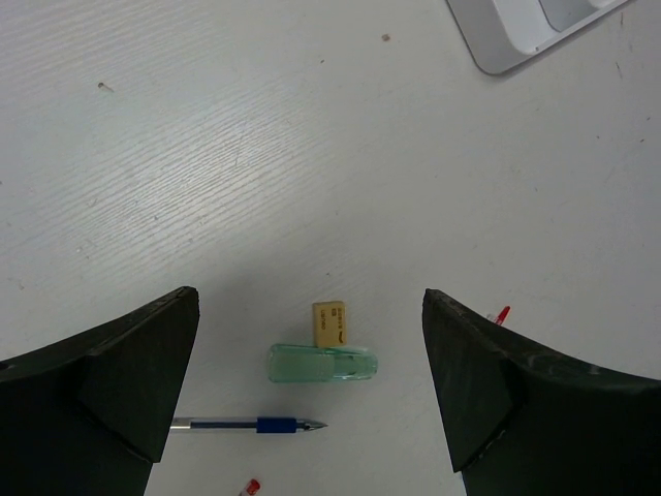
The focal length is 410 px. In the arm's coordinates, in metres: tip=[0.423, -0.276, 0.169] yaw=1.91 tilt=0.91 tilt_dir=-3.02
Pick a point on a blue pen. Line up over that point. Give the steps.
Blue pen: at (182, 424)
Where the gripper would land: (260, 274)
Offset right in the image ≈ -0.055 m
Offset up in the image ≈ -0.106 m
Image right, in the arm's axes = (cos(yaw), sin(yaw)) = (cos(1.91), sin(1.91)) = (-0.333, 0.943)
Image up, in the arm's axes = (-sin(yaw), cos(yaw)) = (-0.943, -0.333)
Move = offset right × image right + offset up × image up = -0.055 × (-0.333, 0.943) + (-0.106) × (-0.943, -0.333) = (0.118, -0.017) m
Goal = tip + move = (0.423, -0.276) + (0.118, -0.017) = (0.541, -0.293) m
Distance to move = √(0.118² + (-0.017)²) = 0.119 m
Lined up to begin with (within 0.02 m)? 0.119 ≥ 0.02, so no
